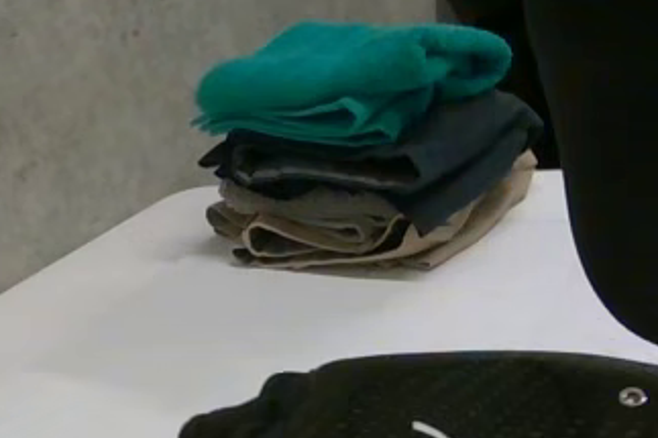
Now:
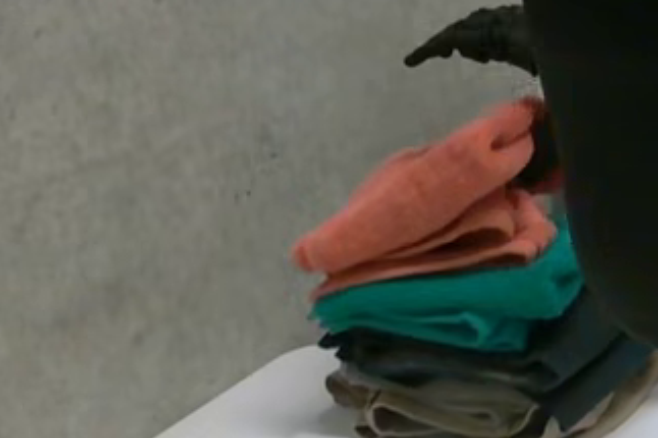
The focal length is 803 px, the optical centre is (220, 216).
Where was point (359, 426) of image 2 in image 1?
[237, 250]
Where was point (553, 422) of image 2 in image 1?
[412, 229]
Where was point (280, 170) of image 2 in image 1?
[168, 11]
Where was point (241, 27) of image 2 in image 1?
out of view
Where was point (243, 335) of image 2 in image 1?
[129, 175]
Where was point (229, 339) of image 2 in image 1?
[114, 178]
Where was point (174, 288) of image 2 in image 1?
[57, 125]
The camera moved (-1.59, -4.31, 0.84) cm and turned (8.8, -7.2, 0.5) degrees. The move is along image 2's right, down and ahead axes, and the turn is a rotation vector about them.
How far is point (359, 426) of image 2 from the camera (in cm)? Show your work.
Match in image 1: (237, 250)
Lens distortion: small
Without the rotation = (237, 250) rotated by (-8.8, 7.2, -0.5) degrees = (341, 376)
Disparity in y = 376 - 426 = -50 px
Pixels from centre = 376 - 216 = 160 px
Depth = (focal length * move down - pixels from centre * move ahead) / disparity = (803 * (-4.31) - 160 * 0.84) / (-50) = (-3460.93 - 134.4) / (-50) = -3595.33 / (-50) = 71.9 cm
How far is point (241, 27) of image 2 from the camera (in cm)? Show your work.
Match in image 1: out of view, so can't triangulate
Depth by eye ≈ 105.0 cm
